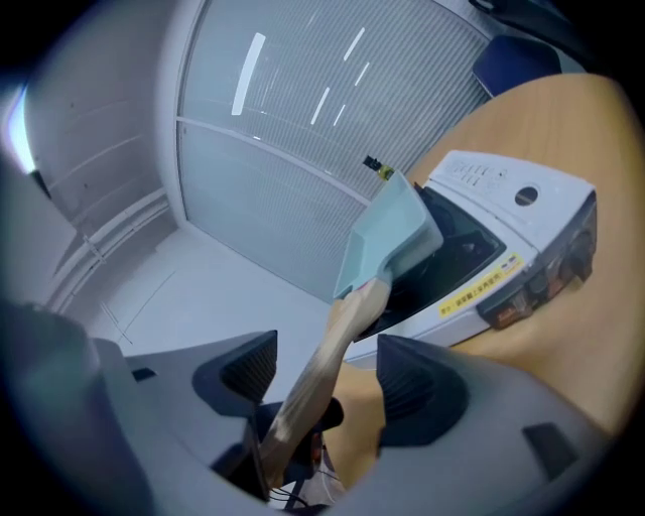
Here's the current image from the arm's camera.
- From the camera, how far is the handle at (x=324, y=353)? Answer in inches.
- 3.8 in
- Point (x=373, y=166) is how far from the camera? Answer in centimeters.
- 45.4 cm
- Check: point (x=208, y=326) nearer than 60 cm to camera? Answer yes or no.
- no
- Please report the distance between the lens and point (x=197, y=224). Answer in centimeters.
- 131.6 cm
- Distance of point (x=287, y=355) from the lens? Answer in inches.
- 46.2 in
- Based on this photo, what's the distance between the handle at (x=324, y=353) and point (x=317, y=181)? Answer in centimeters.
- 84.3 cm
